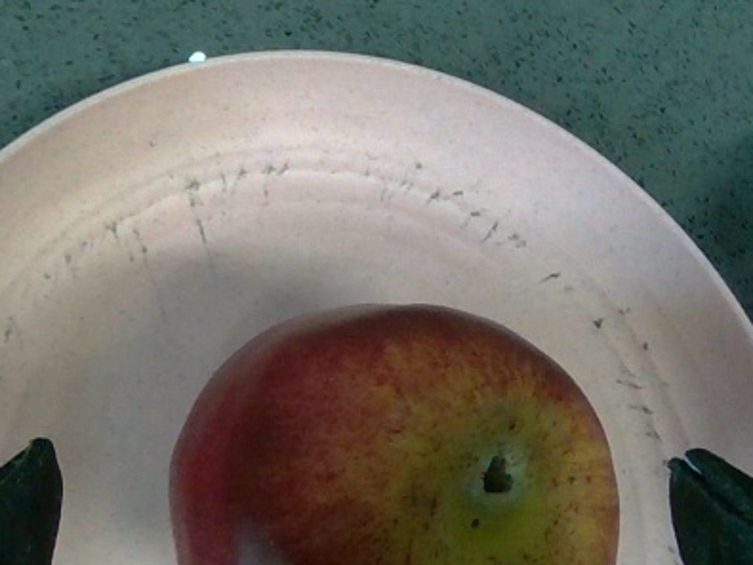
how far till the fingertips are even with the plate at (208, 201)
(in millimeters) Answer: Approximately 110 mm.
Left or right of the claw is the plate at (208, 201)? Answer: Left.
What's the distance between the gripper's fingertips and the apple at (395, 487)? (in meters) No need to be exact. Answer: Approximately 0.01 m.
